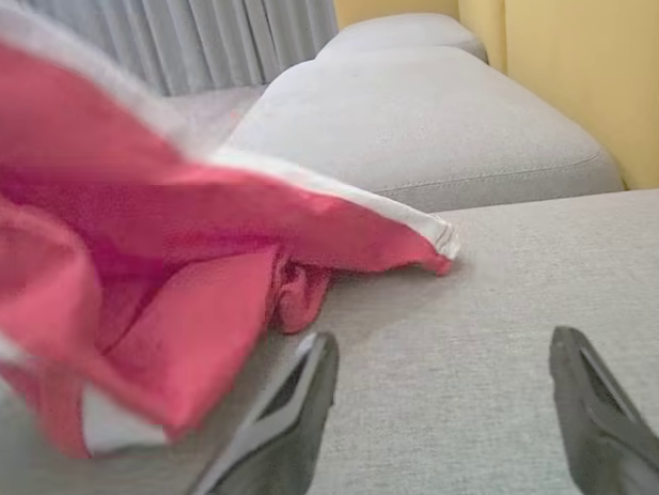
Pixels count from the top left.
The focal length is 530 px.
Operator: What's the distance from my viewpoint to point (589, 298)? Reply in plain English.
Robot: Point (589, 298) sits 0.266 m from the camera.
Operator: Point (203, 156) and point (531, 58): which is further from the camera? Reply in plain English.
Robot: Seen from the camera, of point (203, 156) and point (531, 58) the further one is point (531, 58).
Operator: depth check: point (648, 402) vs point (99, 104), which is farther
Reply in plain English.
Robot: Comparing point (99, 104) and point (648, 402), the more distant object is point (99, 104).
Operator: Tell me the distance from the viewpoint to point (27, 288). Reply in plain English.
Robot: Measured from the camera, point (27, 288) is 0.223 m away.
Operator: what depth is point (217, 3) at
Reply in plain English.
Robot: The camera is separated from point (217, 3) by 3.621 m.
